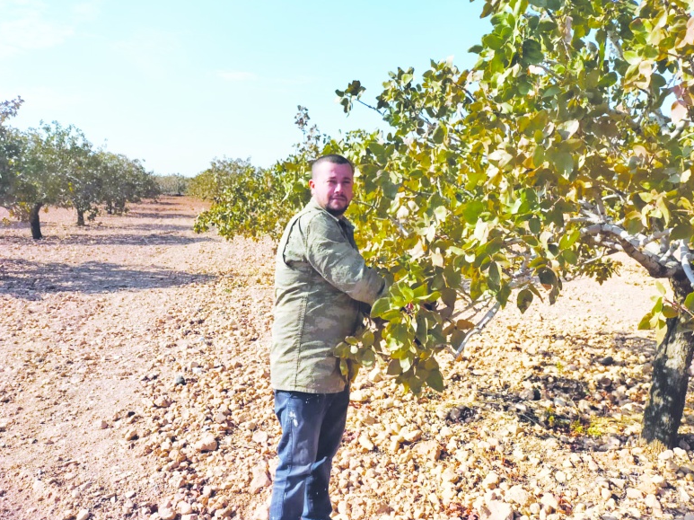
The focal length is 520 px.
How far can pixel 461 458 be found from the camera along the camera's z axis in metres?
3.70

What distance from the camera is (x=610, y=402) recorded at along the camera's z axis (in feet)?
15.2

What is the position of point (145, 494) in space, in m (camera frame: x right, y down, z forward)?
(-1.37, 1.59, 3.51)

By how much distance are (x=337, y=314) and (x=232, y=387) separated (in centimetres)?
301

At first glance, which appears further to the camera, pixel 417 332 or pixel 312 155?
pixel 312 155

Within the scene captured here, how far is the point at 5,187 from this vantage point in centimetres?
1423

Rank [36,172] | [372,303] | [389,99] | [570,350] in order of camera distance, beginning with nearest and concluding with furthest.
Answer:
[372,303] → [389,99] → [570,350] → [36,172]

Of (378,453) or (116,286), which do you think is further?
(116,286)

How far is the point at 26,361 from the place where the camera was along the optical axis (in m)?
6.22

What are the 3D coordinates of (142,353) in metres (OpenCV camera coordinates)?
(-2.57, 1.17, 6.52)

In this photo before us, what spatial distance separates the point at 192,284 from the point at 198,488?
26.7 ft

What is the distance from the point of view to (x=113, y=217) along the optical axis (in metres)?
30.3

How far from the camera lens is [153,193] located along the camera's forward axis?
4519cm

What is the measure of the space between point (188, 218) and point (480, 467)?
31.6 meters

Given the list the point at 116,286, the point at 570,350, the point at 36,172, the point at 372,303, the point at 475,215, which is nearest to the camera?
the point at 475,215

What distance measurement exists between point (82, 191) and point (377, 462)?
894 inches

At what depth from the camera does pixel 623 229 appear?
3198 mm

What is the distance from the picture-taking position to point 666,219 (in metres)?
1.82

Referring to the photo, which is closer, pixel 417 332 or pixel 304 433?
pixel 417 332

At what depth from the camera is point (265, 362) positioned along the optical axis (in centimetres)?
592

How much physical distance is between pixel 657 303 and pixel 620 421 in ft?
10.0

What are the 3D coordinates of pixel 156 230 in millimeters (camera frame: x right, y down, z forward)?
(-8895, -1383, 24298)

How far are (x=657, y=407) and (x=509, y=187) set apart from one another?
266cm
